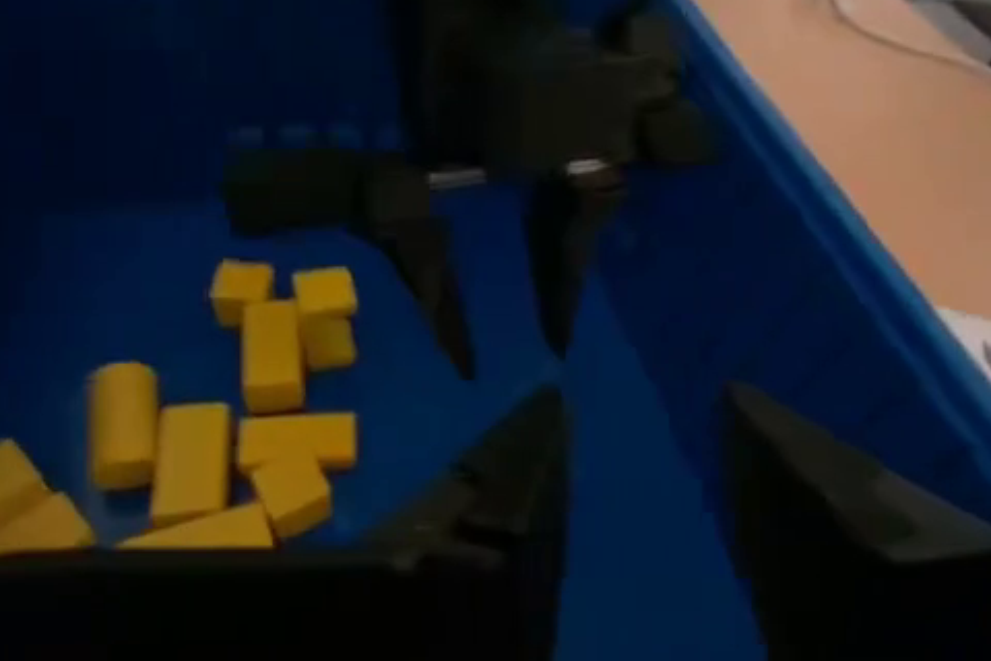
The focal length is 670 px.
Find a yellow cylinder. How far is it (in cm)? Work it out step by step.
Location: (122, 385)
Opposite edges: (123, 362), (123, 488)
Apparent size = 488 - 362 = 126 px
True size ≈ 6.7 cm
Depth = focal length · true size / apparent size = 670 · 6.7 / 126 = 35.6 cm
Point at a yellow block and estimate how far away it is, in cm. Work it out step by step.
Location: (314, 434)
Opposite edges: (237, 444), (355, 439)
Apparent size = √((355 - 237)² + (444 - 439)²) = 118 px
True size ≈ 6.1 cm
Depth = focal length · true size / apparent size = 670 · 6.1 / 118 = 34.6 cm
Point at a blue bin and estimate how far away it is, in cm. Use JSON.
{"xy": [137, 42], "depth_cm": 37.4}
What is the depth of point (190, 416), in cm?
35.2
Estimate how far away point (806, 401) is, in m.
0.326
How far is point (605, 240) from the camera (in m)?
0.514
